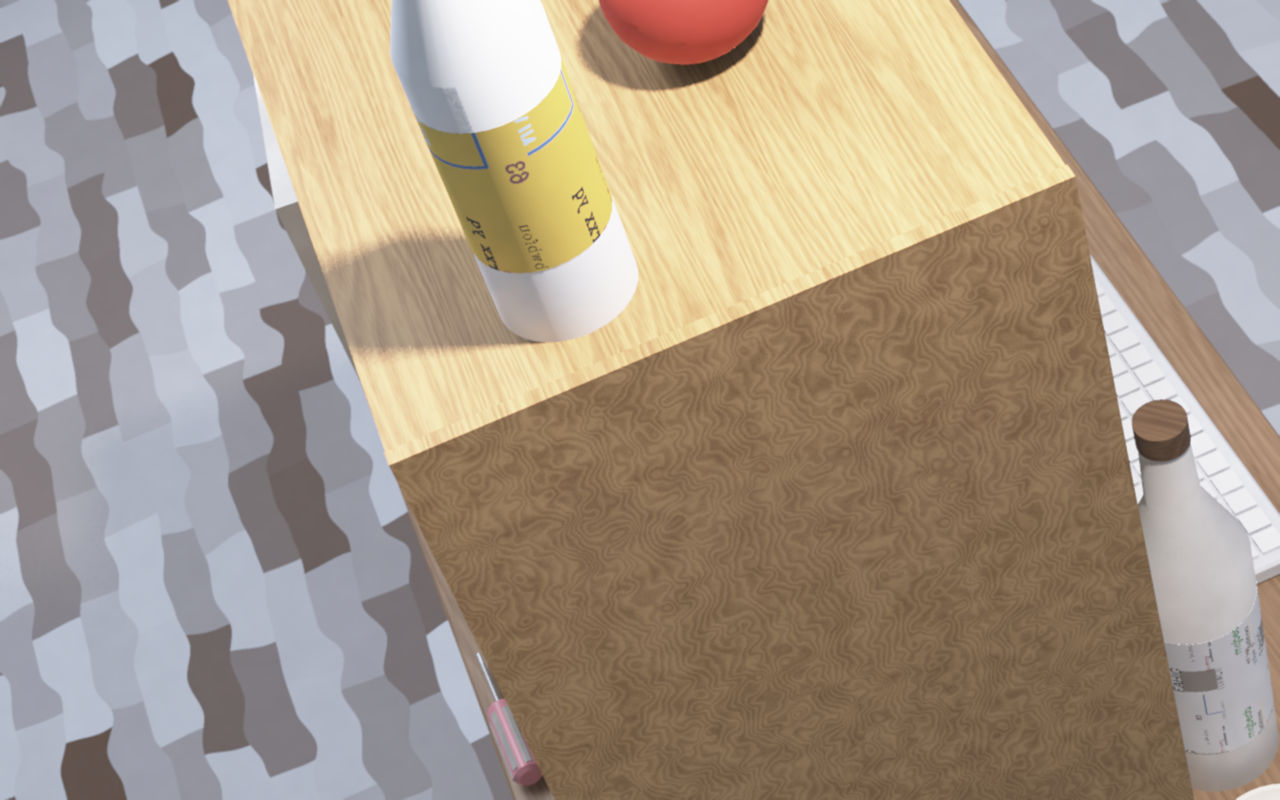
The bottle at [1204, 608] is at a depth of 4.9 ft.
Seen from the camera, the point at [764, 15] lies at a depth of 3.9 ft.
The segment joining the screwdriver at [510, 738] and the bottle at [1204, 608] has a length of 1.6 ft.
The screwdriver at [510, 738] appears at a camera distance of 5.8 ft.
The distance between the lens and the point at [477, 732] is 9.8 ft.
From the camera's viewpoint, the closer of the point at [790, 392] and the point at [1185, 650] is the point at [790, 392].
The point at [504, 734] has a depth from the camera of 5.8 ft.
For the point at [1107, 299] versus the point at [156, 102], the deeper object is the point at [156, 102].
